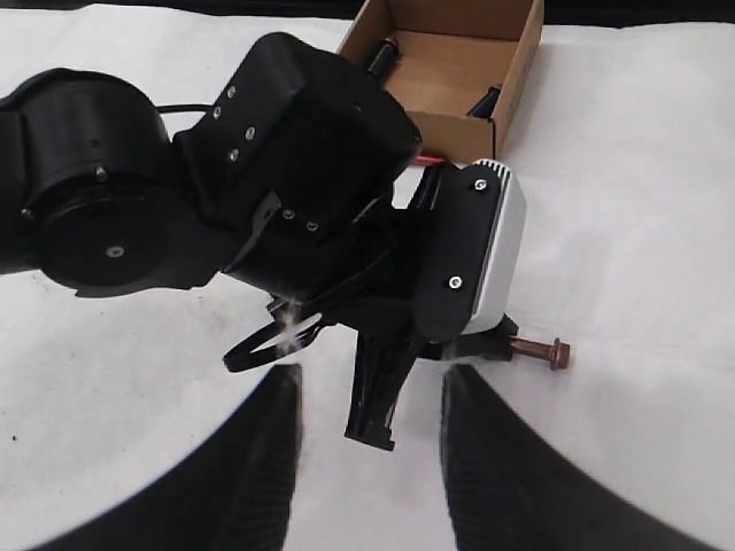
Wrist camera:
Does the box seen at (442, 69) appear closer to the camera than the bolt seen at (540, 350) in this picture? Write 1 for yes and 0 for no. 0
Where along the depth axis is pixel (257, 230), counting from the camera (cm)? 20.3 cm
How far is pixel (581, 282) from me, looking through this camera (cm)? 37.7 cm
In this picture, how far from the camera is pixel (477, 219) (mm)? 208 mm
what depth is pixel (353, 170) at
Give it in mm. 189 mm
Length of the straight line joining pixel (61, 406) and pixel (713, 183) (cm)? 48.4 cm
